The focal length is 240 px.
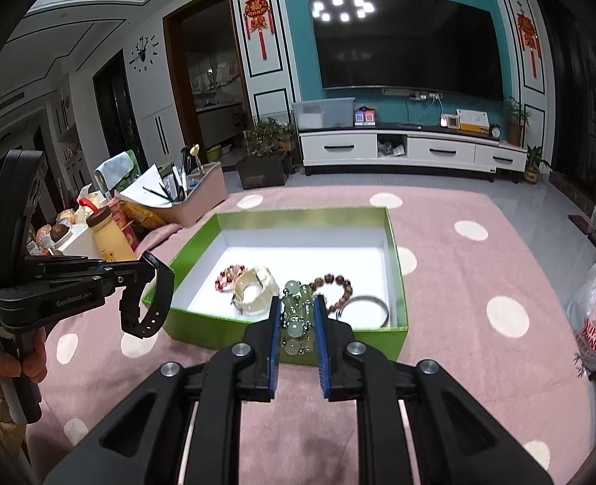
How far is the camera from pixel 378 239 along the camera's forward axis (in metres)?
0.351

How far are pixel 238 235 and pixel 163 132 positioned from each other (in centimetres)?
280.5

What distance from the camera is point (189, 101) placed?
2.243 meters

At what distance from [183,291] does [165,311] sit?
16.6 centimetres

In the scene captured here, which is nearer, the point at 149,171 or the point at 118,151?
the point at 149,171

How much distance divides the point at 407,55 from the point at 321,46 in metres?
0.723

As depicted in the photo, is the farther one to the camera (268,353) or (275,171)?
(275,171)

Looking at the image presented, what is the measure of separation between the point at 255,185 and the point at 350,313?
178.9cm

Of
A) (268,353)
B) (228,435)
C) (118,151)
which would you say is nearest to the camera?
(228,435)

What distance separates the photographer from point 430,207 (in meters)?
0.445

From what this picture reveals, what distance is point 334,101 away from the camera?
1551mm

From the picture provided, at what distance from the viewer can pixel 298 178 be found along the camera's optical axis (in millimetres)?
1960

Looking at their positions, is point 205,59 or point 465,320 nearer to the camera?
point 465,320

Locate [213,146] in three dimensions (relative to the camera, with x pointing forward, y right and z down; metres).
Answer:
(3.116, -1.220, -1.387)

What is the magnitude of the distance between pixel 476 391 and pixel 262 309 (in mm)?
266

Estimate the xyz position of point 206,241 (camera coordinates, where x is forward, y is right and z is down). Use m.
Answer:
(0.361, -0.145, -0.002)

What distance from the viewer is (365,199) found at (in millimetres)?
508

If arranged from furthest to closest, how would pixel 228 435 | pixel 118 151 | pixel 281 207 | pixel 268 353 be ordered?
1. pixel 118 151
2. pixel 281 207
3. pixel 268 353
4. pixel 228 435

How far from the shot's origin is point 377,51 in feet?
4.591

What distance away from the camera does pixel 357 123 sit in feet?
5.496

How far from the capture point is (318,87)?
176.1 cm

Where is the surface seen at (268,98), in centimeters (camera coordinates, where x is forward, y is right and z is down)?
(189.1, -26.7, -132.0)

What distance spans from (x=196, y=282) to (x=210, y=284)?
23 millimetres
